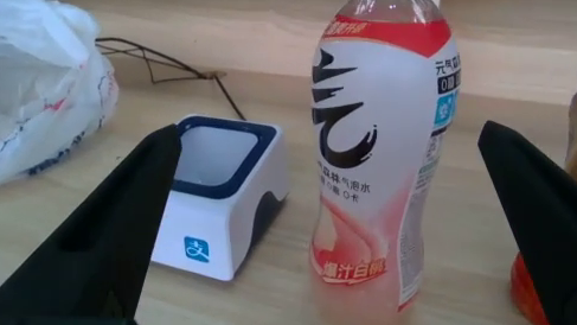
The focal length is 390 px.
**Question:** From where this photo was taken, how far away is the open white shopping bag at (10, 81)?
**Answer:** 53.0 cm

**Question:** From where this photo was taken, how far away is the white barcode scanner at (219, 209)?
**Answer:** 23.7 cm

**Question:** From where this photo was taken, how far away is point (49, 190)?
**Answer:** 37.0 cm

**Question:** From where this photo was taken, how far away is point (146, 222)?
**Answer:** 9.4 cm

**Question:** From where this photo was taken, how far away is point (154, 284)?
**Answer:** 26.6 cm

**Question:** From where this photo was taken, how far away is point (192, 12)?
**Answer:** 63.5 cm

